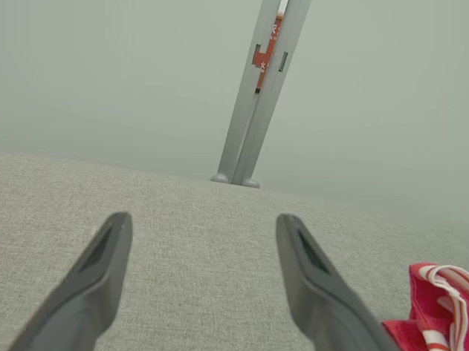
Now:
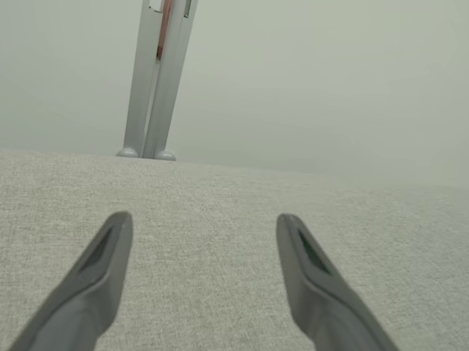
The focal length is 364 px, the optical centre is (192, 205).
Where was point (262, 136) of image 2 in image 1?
[340, 170]
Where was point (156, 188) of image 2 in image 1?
[256, 209]
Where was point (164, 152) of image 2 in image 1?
[250, 180]
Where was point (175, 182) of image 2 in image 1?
[269, 206]
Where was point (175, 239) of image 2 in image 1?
[270, 245]
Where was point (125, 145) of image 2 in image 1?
[219, 171]
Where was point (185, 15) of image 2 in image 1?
[280, 70]
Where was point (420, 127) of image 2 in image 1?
out of view
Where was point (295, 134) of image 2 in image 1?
[372, 171]
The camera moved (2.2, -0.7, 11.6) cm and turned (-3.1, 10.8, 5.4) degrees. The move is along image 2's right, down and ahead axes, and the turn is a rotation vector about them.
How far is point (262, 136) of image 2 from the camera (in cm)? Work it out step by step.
Same point in image 1: (340, 170)
Lens distortion: small
Corrected for the turn = (340, 170) rotated by (3.1, -10.8, -5.4) degrees = (261, 142)
Disparity in y = 142 - 136 = 6 px, too small to triangulate
Depth by eye: about 70.9 cm
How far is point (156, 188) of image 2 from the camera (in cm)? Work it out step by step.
Same point in image 1: (256, 209)
Lens distortion: small
Corrected for the turn = (256, 209) rotated by (3.1, -10.8, -5.4) degrees = (186, 187)
Disparity in x = 186 - 156 = 30 px
Pixels from centre = 186 - 192 = -6 px
Depth = (focal length * move right - pixels from centre * move ahead) / disparity = (364 * 2.2 - (-6) * 11.6) / 30 = (800.8 - (-69.6)) / 30 = 870.4 / 30 = 29.0 cm
